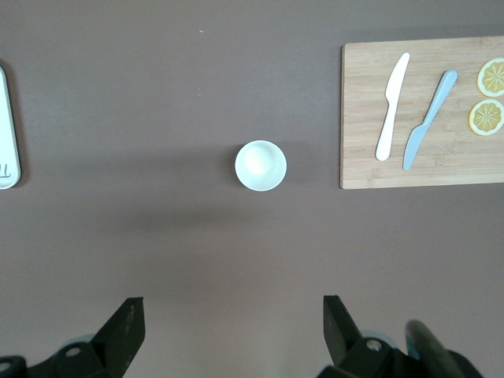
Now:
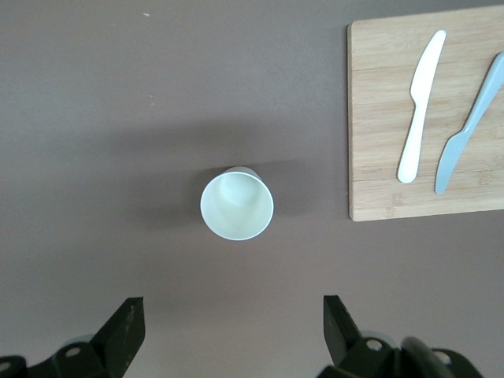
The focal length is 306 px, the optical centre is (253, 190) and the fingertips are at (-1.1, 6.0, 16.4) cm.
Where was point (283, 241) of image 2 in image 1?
[289, 203]
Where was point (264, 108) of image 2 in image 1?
[281, 101]
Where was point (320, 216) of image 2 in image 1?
[318, 185]
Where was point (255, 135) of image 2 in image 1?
[273, 121]
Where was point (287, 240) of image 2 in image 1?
[292, 203]
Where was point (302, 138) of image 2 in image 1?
[307, 124]
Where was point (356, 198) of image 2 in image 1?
[345, 170]
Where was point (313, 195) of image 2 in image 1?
[313, 168]
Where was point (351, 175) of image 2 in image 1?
[342, 153]
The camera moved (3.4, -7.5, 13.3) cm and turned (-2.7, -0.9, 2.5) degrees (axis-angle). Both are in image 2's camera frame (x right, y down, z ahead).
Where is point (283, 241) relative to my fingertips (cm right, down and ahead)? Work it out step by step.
Match in image 1: (289, 203)
Lens distortion: small
With the camera's turn undone = (289, 203) rotated by (2.7, 0.9, -2.5) degrees = (294, 187)
Parallax in y = 187 - 241 = -54 px
Pixels from centre = 187 - 190 = -3 px
Depth = (focal length · move down - pixels from centre · move ahead) / parallax = (306 · (-7.5) - (-3) · 13.3) / (-54) = (-2295 - (-39.9)) / (-54) = -2255.1 / (-54) = 41.8 cm
Right of the camera = (x - centre x) · depth / focal length = (283 - 253) · 41.8 / 306 = 4.1 cm
Down from the camera = (y - centre y) · depth / focal length = (241 - 190) · 41.8 / 306 = 7.0 cm
From the fingertips = (right, down, depth) - fingertips = (4.1, 7.0, 41.8) - (-1.1, 6.0, 16.4) = (5.2, 1.0, 25.4) cm
Between the fingers? no
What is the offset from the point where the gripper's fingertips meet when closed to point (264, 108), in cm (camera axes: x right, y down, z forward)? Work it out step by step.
Match in image 1: (281, 101)
Lens distortion: small
With the camera's turn undone = (281, 101) rotated by (2.7, 0.9, -2.5) degrees = (282, 84)
Parallax in y = 84 - 108 = -24 px
Pixels from centre = 84 - 190 = -106 px
Depth = (focal length · move down - pixels from centre · move ahead) / parallax = (306 · (-7.5) - (-106) · 13.3) / (-24) = (-2295 - (-1409.8)) / (-24) = -885.2 / (-24) = 36.9 cm
Right of the camera = (x - centre x) · depth / focal length = (264 - 253) · 36.9 / 306 = 1.3 cm
Down from the camera = (y - centre y) · depth / focal length = (108 - 190) · 36.9 / 306 = -9.9 cm
From the fingertips = (right, down, depth) - fingertips = (1.3, -9.9, 36.9) - (-1.1, 6.0, 16.4) = (2.4, -15.9, 20.5) cm
Between the fingers? no
